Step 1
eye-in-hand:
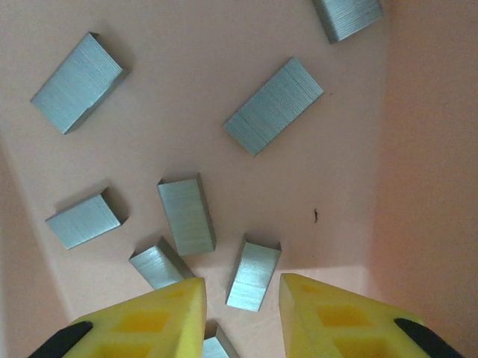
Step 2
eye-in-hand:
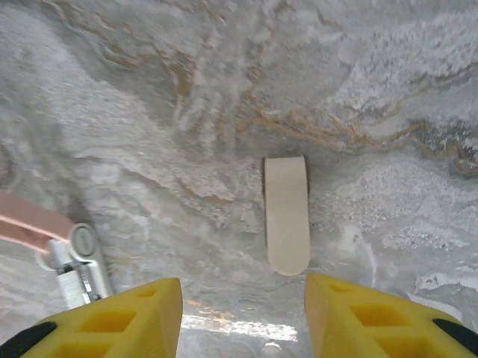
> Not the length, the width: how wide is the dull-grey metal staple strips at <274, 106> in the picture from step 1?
My estimate is 1.2 centimetres.
